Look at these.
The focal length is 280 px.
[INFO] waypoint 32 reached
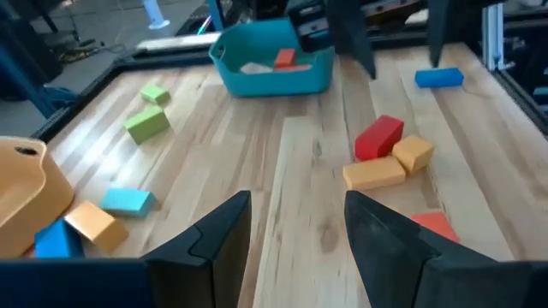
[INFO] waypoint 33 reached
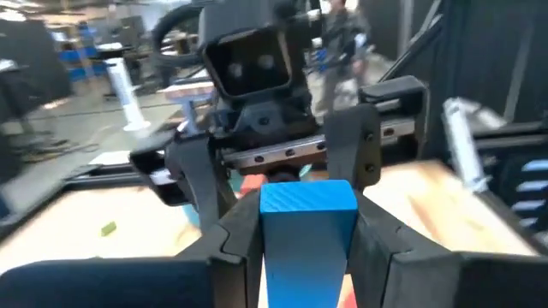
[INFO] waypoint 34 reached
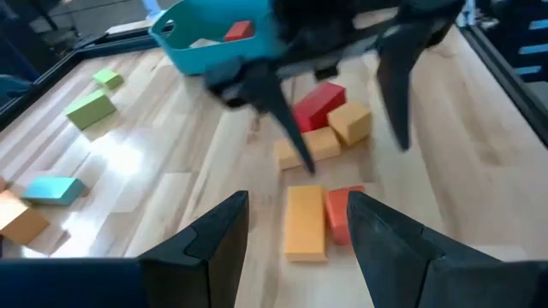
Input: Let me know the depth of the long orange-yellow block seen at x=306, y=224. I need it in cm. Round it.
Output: Close to 21 centimetres.
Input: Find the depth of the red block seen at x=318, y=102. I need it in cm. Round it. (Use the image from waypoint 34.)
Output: Depth: 29 centimetres.
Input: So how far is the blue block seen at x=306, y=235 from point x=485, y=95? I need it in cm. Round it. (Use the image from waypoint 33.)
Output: Roughly 310 centimetres.
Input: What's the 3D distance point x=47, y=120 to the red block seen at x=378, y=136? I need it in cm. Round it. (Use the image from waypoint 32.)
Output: Around 56 centimetres.
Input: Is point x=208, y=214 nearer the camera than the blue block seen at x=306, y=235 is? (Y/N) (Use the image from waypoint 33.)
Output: N
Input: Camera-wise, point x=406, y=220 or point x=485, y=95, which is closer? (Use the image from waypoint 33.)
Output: That would be point x=406, y=220.
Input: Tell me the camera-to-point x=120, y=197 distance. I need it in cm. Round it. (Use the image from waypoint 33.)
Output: It's 52 centimetres away.
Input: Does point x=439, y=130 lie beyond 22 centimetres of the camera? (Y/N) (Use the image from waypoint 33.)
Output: Y
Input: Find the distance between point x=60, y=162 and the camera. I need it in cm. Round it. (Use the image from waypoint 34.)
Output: Its depth is about 37 centimetres.
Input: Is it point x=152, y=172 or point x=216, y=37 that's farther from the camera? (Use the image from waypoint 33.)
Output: That would be point x=152, y=172.
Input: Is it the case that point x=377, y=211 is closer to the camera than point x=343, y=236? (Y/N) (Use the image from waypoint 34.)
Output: Y
